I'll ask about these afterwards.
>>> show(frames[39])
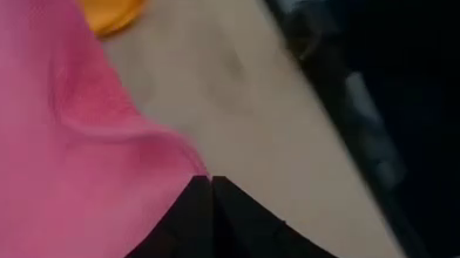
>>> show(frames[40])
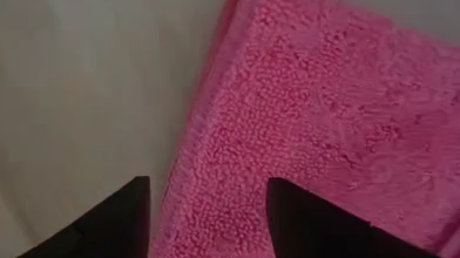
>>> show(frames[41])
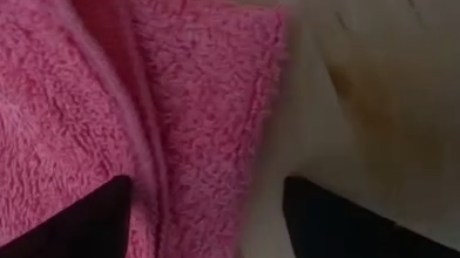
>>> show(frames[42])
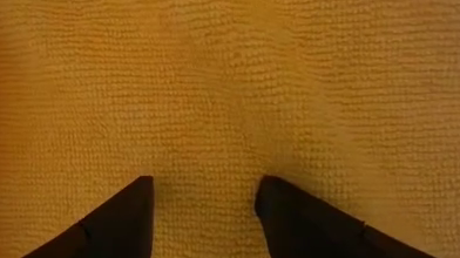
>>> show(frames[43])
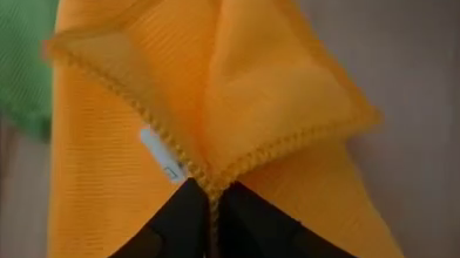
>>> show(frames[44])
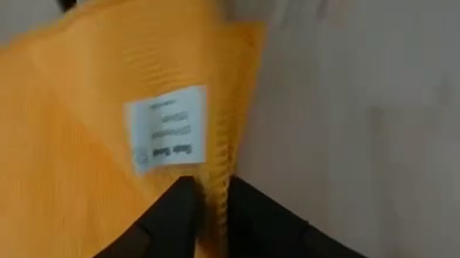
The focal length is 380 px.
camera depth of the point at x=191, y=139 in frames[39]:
13.8 inches
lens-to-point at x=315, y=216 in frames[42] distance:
3.2 inches
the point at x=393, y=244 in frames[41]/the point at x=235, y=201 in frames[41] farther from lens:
the point at x=235, y=201 in frames[41]
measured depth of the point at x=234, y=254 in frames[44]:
3.7 inches
